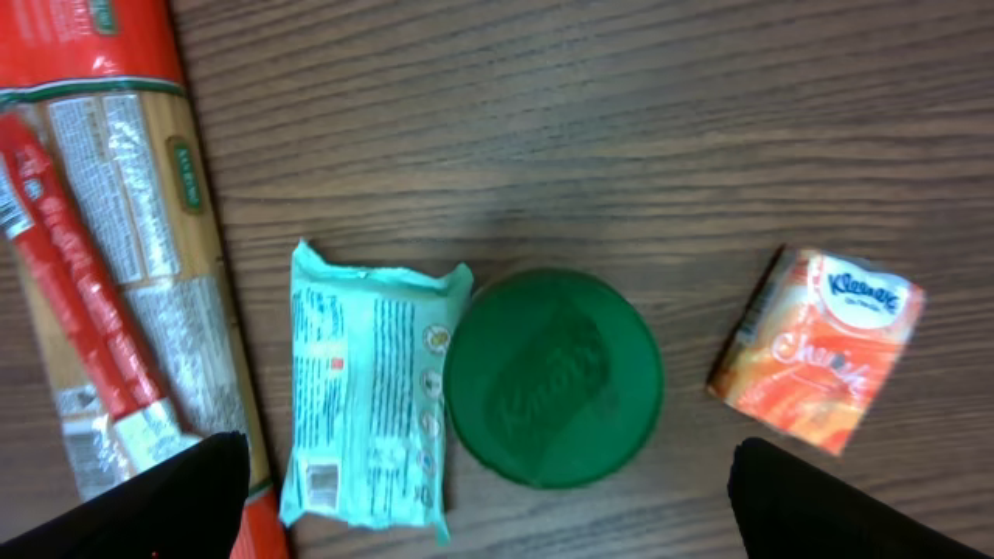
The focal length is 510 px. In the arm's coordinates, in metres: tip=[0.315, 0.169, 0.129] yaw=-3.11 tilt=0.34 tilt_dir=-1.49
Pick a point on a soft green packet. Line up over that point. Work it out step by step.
Soft green packet: at (375, 315)
Spot straight below the gripper: (495, 396)
Error right in the image ≈ -0.051 m
Error up in the image ≈ 0.009 m
Image right, in the arm's axes = (cos(yaw), sin(yaw)) = (cos(-3.11), sin(-3.11)) = (-1.000, -0.032)
Image up, in the arm's axes = (-sin(yaw), cos(yaw)) = (0.032, -1.000)
Move = error right × image right + error up × image up = -0.051 × (-1.000, -0.032) + 0.009 × (0.032, -1.000) = (0.051, -0.007) m
Goal = tip + move = (0.315, 0.169) + (0.051, -0.007) = (0.366, 0.162) m
Length of the move = √(0.051² + (-0.007)²) = 0.051 m
Lined up to begin with (within 0.02 m)? 0.051 ≥ 0.02, so no
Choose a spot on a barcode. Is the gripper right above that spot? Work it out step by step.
Barcode: at (322, 472)
Spot straight below the gripper: (495, 396)
Error right in the image ≈ -0.076 m
Error up in the image ≈ -0.062 m
Image right, in the arm's axes = (cos(yaw), sin(yaw)) = (cos(-3.11), sin(-3.11)) = (-1.000, -0.032)
Image up, in the arm's axes = (-sin(yaw), cos(yaw)) = (0.032, -1.000)
Move = error right × image right + error up × image up = -0.076 × (-1.000, -0.032) + (-0.062) × (0.032, -1.000) = (0.074, 0.064) m
Goal = tip + move = (0.315, 0.169) + (0.074, 0.064) = (0.389, 0.233) m
Length of the move = √(0.074² + 0.064²) = 0.098 m
Lined up (within 0.02 m)? 0.098 ≥ 0.02, so no
